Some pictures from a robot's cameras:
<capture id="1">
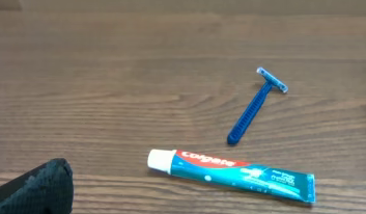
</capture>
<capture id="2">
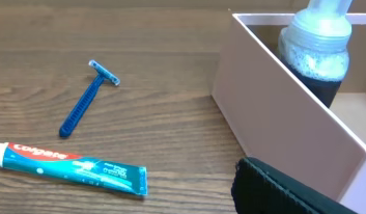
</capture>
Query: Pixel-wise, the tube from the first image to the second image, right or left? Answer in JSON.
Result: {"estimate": "left"}
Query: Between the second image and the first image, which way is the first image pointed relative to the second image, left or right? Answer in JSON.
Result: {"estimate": "left"}
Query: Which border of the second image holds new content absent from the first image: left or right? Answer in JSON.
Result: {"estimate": "right"}
